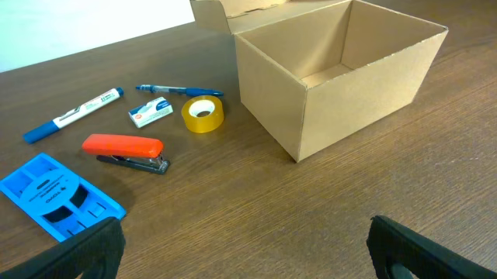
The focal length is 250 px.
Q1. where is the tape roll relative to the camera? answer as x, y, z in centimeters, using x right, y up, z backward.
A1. (-6.0, 3.6, -33.0)

